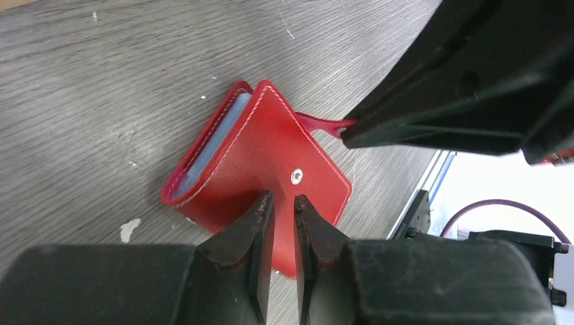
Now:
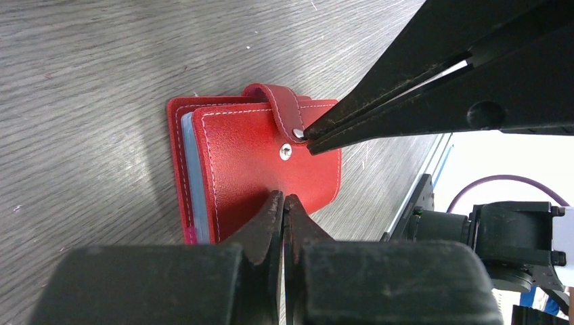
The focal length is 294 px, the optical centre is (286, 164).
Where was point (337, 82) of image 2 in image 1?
[318, 114]
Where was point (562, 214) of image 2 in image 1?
[566, 251]
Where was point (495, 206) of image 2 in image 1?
[494, 234]
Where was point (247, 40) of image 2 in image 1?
[202, 89]
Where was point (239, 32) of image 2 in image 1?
[191, 82]
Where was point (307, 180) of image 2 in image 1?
hidden
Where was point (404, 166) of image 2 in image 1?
[397, 186]
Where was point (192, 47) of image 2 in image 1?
[128, 110]
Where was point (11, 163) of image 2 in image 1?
out of view
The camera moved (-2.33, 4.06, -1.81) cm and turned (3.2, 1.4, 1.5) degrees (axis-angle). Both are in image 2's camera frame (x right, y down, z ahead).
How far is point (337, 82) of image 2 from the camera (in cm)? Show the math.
Same point in image 1: (318, 114)
Lens distortion: small
Without the rotation = (318, 114) rotated by (-3.2, -1.4, -1.5) degrees = (309, 130)
Shift in y = 130 - 82 = 48 px
Pixels from centre = 130 - 164 = -34 px
Depth = (focal length * move down - pixels from centre * move ahead) / shift = (294 * 4.06 - (-34) * (-1.81)) / 48 = (1193.64 - 61.54) / 48 = 1132.1 / 48 = 23.6 cm
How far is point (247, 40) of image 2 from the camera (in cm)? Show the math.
Same point in image 1: (202, 89)
Lens distortion: small
Without the rotation = (202, 89) rotated by (-3.2, -1.4, -1.5) degrees = (194, 108)
Shift in y = 108 - 40 = 68 px
Pixels from centre = 108 - 164 = -56 px
Depth = (focal length * move down - pixels from centre * move ahead) / shift = (294 * 4.06 - (-56) * (-1.81)) / 68 = (1193.64 - 101.36) / 68 = 1092.28 / 68 = 16.1 cm
